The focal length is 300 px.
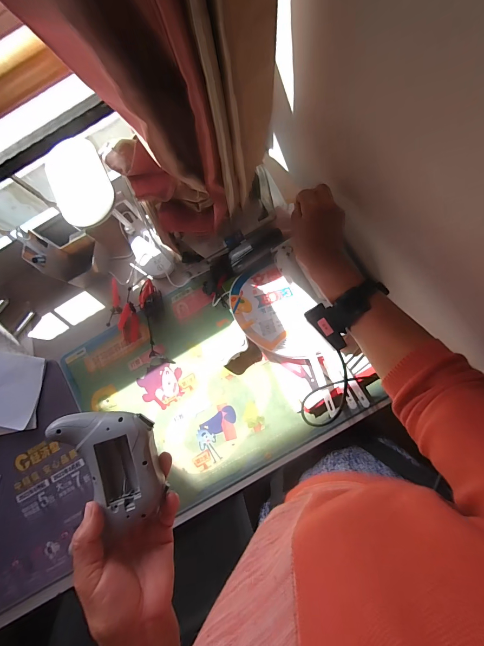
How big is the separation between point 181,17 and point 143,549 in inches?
19.61

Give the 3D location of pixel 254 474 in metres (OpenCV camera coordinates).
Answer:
(0.025, 0.297, 0.592)

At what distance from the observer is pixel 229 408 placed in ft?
1.982

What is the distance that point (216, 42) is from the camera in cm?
28.9

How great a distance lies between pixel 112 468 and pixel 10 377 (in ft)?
1.716

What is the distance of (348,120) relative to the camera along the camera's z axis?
0.376 m

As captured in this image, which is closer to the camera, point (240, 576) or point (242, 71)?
point (240, 576)

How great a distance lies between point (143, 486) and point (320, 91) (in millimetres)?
504

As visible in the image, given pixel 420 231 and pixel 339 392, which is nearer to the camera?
pixel 420 231

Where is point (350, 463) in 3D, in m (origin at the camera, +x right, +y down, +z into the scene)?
(0.187, 0.241, 0.520)

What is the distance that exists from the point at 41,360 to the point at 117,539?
507 mm

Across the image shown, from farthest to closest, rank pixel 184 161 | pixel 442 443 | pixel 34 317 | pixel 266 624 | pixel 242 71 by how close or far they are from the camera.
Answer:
1. pixel 34 317
2. pixel 184 161
3. pixel 242 71
4. pixel 442 443
5. pixel 266 624

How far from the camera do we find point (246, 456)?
0.591m

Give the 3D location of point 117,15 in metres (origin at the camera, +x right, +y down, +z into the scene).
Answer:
(-0.116, -0.286, 0.281)

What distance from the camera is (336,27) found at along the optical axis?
32.2 centimetres

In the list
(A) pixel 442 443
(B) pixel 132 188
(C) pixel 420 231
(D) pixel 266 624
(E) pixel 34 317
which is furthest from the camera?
(E) pixel 34 317

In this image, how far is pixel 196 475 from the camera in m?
0.596

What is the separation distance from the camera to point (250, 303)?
0.591 metres

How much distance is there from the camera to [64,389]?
2.152 feet

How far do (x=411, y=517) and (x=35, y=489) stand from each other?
2.334 ft

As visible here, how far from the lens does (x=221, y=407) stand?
60.9 centimetres

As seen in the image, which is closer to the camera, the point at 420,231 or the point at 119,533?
the point at 119,533
